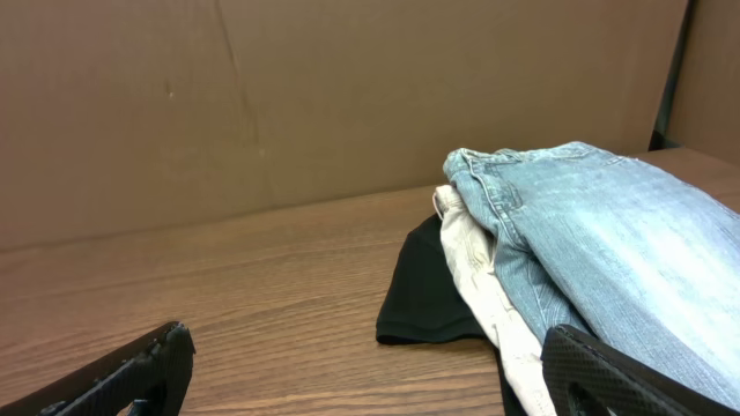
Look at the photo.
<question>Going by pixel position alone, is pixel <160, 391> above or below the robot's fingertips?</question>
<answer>Below</answer>
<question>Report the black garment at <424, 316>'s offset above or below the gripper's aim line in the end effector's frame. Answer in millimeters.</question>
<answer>Down by 168 millimeters</answer>
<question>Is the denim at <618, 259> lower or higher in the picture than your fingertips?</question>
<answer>Higher</answer>
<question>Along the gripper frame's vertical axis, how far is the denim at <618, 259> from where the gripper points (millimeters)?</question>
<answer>Down by 99 millimeters</answer>
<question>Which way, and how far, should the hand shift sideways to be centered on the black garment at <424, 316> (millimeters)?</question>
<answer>Right by 53 millimeters</answer>
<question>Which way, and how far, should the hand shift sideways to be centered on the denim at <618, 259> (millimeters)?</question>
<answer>Right by 209 millimeters</answer>
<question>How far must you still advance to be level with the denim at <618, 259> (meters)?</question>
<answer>0.195 meters</answer>
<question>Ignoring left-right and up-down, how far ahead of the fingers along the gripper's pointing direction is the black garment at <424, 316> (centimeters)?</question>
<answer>20.5 centimeters</answer>
